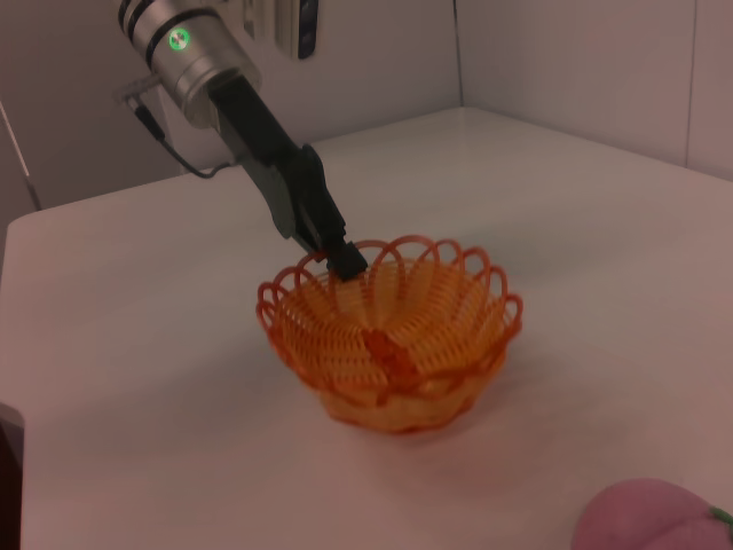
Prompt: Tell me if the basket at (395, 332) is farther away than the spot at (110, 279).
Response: no

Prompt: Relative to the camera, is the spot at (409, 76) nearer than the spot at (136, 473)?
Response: no

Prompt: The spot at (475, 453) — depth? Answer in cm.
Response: The z-distance from the camera to the spot at (475, 453) is 33.3 centimetres.

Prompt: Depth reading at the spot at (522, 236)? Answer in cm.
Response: The photo places the spot at (522, 236) at a depth of 55.1 centimetres.

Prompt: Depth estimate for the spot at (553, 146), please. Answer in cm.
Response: The distance from the camera to the spot at (553, 146) is 75.1 centimetres.

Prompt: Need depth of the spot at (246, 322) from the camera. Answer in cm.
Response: The depth of the spot at (246, 322) is 48.8 centimetres.

